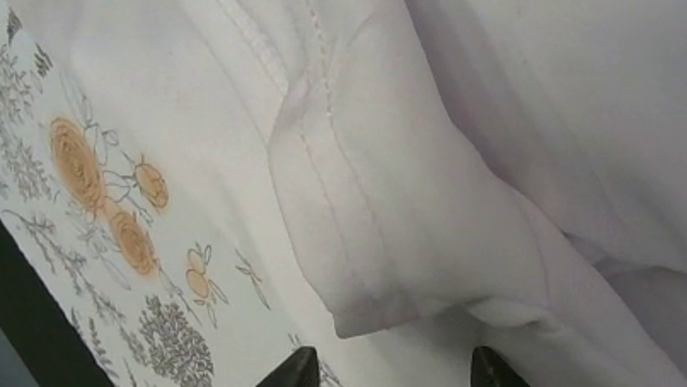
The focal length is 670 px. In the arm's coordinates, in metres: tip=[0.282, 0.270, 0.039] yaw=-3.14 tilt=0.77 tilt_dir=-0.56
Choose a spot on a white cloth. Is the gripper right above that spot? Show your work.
White cloth: at (684, 58)
Spot straight below the gripper: (436, 331)
Offset right in the image ≈ 0.044 m
Offset up in the image ≈ 0.067 m
Image right, in the arm's axes = (cos(yaw), sin(yaw)) = (cos(-3.14), sin(-3.14)) = (-1.000, -0.002)
Image up, in the arm's axes = (-sin(yaw), cos(yaw)) = (0.002, -1.000)
Move = offset right * image right + offset up * image up = 0.044 * (-1.000, -0.002) + 0.067 * (0.002, -1.000) = (-0.044, -0.067) m
New position = tip + move = (0.282, 0.270) + (-0.044, -0.067) = (0.238, 0.203) m
Distance to move = sqrt((-0.044)^2 + (-0.067)^2) = 0.080 m
Lined up (within 0.02 m)? 0.080 >= 0.02, so no
